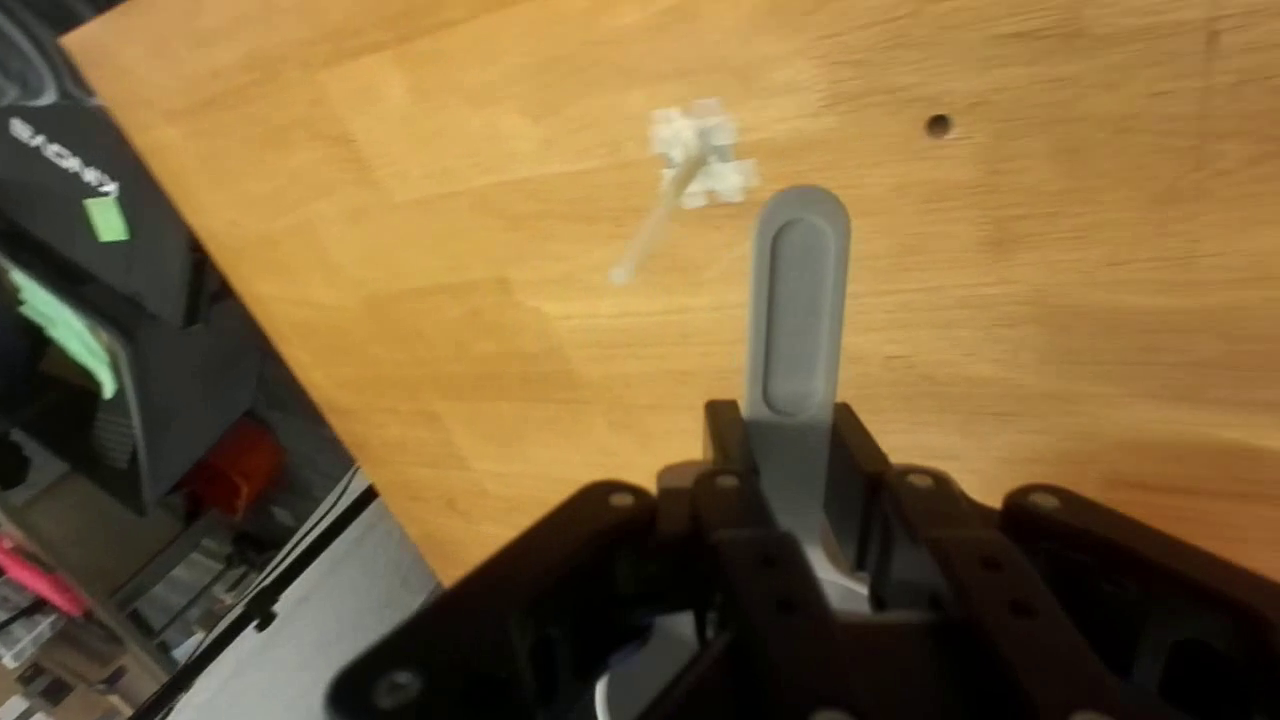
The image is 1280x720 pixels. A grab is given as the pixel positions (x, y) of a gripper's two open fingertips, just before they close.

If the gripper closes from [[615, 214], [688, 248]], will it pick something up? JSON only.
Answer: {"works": true}

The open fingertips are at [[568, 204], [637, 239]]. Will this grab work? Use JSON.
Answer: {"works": false, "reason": "finger_hits_object"}

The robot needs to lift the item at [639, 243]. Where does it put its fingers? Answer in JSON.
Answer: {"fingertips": [[625, 199], [648, 266]]}

